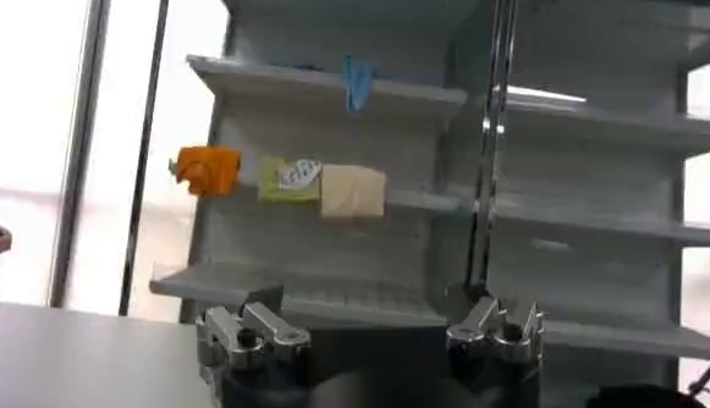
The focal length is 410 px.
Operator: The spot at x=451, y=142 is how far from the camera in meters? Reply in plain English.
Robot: It's about 1.43 m away.
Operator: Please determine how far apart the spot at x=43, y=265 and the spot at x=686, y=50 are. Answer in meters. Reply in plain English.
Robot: About 2.64 m, straight-line.
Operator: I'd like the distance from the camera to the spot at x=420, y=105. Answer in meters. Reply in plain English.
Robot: The spot at x=420, y=105 sits about 1.35 m away.
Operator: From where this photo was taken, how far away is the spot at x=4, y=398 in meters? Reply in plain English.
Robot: I'd estimate 0.40 m.
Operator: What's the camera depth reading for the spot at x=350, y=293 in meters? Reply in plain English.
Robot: Roughly 1.37 m from the viewpoint.
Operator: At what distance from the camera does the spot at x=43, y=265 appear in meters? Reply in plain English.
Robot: Depth: 1.84 m.
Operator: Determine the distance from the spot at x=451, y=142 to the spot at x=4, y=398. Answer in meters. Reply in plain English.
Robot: About 1.31 m.
